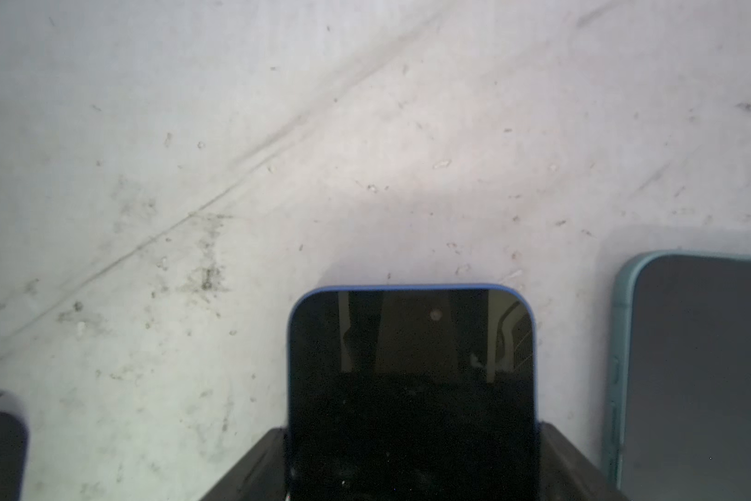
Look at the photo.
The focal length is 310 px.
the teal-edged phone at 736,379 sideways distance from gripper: Right 9.3 centimetres
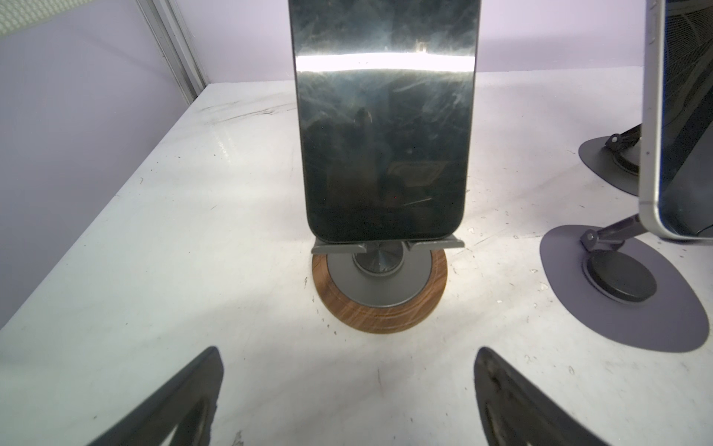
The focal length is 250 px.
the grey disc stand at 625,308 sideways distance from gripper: Right 16.8 centimetres
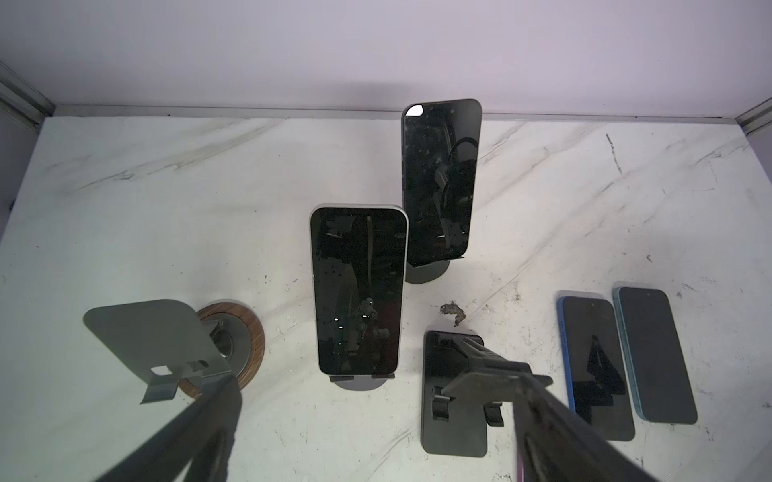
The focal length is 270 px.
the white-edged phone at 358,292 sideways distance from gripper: Left 1.5 centimetres
